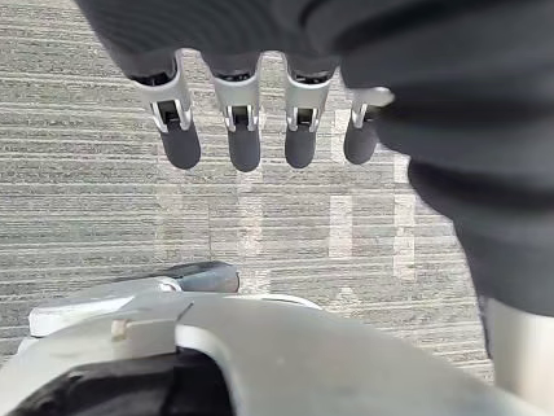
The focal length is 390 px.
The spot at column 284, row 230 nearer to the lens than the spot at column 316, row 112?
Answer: nope
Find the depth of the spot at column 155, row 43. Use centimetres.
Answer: 8.0
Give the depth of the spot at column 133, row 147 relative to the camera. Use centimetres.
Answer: 59.0
